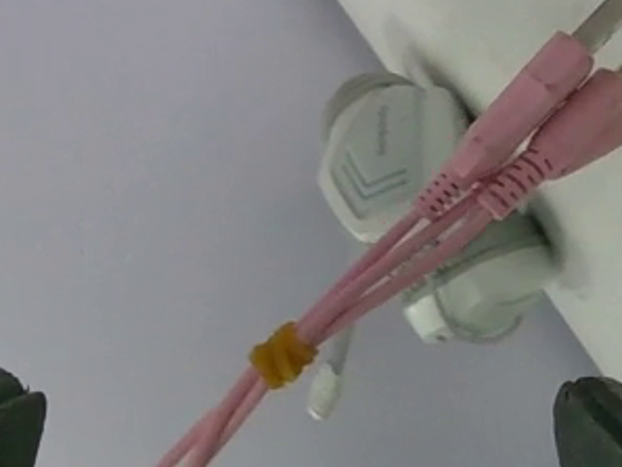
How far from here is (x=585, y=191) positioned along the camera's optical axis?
40.3 cm

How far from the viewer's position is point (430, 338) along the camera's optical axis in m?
0.543

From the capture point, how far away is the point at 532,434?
0.708 meters

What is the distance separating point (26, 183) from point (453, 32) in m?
0.445

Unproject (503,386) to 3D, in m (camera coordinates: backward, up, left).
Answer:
(-0.714, -0.121, -0.152)

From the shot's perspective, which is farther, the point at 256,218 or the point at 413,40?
the point at 256,218

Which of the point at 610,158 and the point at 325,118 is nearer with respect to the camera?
the point at 610,158

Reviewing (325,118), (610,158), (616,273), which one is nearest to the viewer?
(610,158)

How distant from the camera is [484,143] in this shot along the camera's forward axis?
16.1cm

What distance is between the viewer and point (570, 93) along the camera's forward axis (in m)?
0.160

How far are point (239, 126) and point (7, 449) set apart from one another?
2.081 ft

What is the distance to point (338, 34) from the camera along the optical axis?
2.469 ft

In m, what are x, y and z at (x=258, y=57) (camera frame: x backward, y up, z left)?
(-0.758, 0.144, 0.043)

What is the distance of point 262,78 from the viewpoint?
75.6 cm

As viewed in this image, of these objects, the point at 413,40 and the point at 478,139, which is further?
the point at 413,40

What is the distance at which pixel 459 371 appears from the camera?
2.356ft

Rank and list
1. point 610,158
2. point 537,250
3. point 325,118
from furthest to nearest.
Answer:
point 325,118
point 537,250
point 610,158

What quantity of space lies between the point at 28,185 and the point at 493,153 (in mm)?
663

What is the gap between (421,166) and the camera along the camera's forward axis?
0.494 m

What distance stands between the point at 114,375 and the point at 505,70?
18.10 inches

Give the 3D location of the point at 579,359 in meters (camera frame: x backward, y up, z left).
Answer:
(-0.710, -0.099, -0.211)

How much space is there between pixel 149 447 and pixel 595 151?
24.84 inches

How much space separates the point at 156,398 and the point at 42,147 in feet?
0.759
